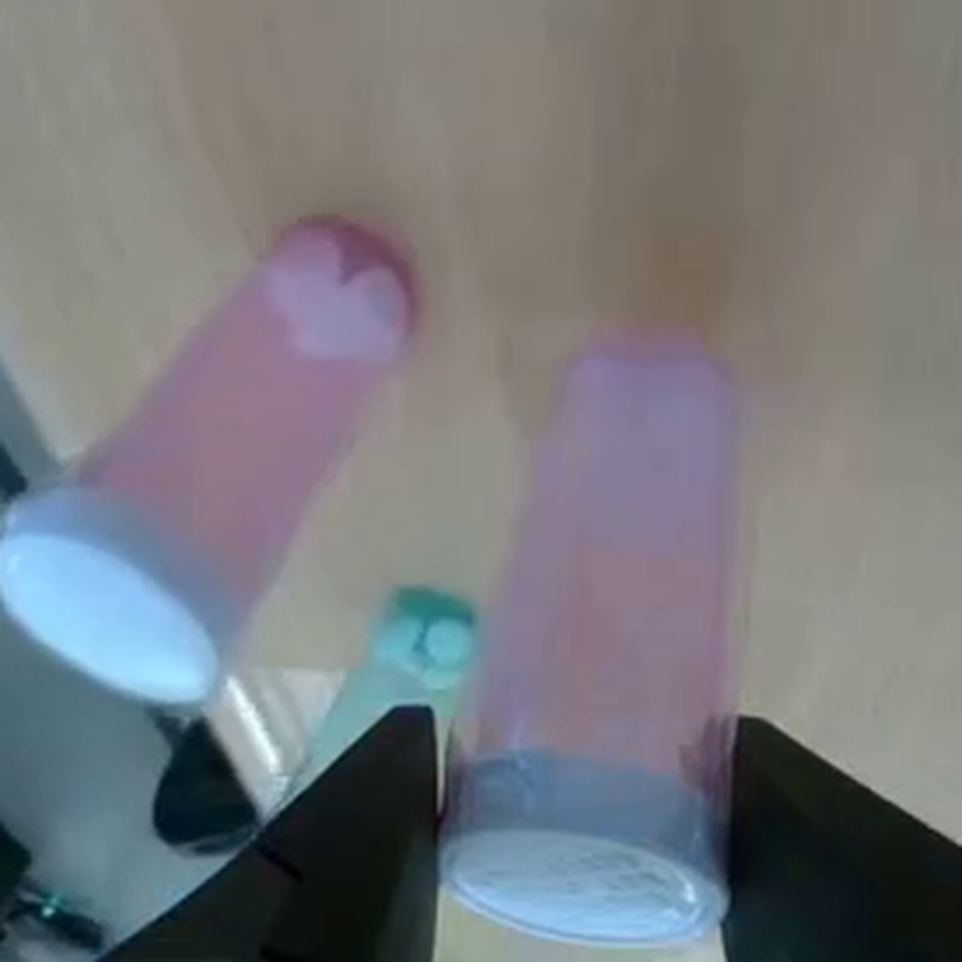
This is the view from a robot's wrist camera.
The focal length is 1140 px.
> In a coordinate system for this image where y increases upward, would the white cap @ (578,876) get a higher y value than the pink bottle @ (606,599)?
no
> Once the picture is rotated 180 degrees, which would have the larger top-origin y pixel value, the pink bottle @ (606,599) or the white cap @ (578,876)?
the pink bottle
